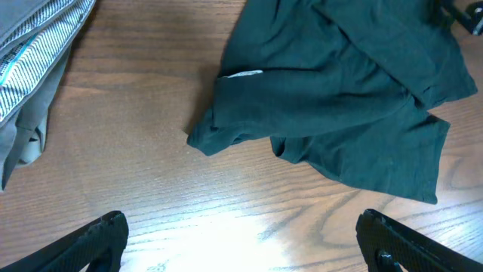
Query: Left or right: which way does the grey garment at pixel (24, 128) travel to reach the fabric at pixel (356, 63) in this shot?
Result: right
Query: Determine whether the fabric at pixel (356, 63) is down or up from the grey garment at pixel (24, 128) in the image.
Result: up
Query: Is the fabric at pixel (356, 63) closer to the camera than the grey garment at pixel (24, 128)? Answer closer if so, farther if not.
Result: farther
